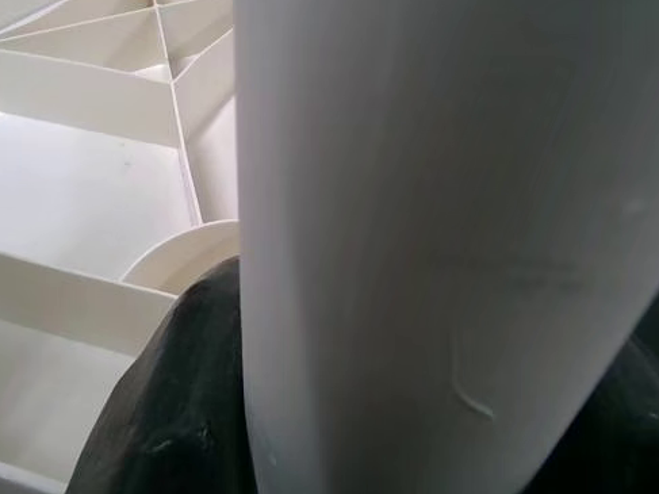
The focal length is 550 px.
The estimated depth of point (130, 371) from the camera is 65 millimetres.
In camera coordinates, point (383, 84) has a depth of 48 millimetres.
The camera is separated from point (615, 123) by 49 millimetres.
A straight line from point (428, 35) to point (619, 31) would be 16 millimetres long.
